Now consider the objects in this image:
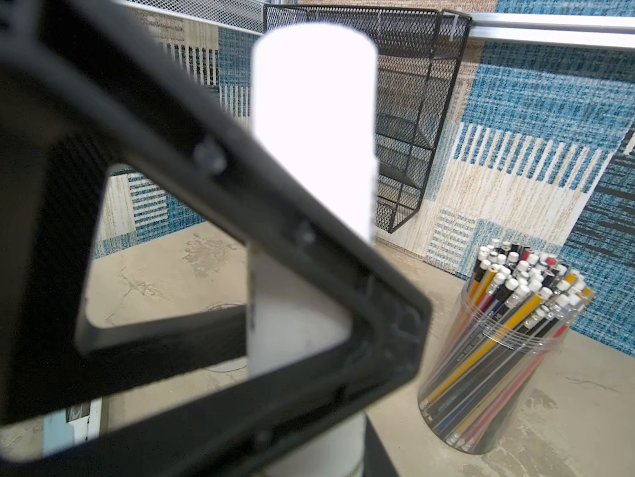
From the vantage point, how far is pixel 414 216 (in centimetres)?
65.5

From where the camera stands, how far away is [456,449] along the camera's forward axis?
0.315 metres

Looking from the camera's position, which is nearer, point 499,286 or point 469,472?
point 499,286

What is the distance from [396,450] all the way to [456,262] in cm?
40.8

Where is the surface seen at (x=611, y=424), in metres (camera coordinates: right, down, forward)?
(0.341, 0.203, 0.369)

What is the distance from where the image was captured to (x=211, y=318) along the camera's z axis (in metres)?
0.074

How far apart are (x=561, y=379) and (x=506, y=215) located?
256 millimetres

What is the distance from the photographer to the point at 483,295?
0.263 meters

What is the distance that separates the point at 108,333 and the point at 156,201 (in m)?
0.623

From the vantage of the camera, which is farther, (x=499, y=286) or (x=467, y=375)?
(x=467, y=375)

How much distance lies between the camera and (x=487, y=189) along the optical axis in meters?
0.567

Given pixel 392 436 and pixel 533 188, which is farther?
pixel 533 188

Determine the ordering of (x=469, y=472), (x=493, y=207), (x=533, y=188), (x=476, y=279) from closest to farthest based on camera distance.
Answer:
1. (x=476, y=279)
2. (x=469, y=472)
3. (x=533, y=188)
4. (x=493, y=207)

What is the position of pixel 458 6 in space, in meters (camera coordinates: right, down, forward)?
(0.225, -0.347, 0.511)

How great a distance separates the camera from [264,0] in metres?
0.658

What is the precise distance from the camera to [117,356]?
0.063 m

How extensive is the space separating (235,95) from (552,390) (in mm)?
732

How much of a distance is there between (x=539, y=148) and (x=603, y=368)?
31.4 cm

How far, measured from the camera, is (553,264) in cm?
25.3

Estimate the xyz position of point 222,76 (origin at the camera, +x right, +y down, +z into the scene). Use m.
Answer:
(-0.201, -0.316, 0.642)

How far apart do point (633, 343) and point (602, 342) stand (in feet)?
0.118

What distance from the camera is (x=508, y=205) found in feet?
1.821

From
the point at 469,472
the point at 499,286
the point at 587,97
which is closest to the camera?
the point at 499,286
